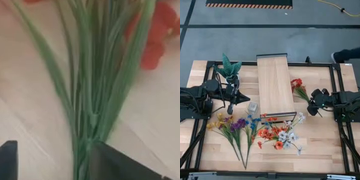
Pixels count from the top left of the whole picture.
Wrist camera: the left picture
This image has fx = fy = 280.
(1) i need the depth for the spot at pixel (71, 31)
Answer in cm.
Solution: 20.1 centimetres, roughly.
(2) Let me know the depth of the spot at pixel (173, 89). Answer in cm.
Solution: Around 19.8 centimetres.
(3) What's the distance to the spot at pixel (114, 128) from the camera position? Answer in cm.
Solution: Approximately 18.1 centimetres.
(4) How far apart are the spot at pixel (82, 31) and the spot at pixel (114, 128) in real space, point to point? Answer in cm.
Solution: Straight line: 7.1 centimetres.
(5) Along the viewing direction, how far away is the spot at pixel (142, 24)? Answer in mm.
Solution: About 195 millimetres from the camera.
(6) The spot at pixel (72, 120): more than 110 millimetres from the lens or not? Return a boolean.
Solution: True
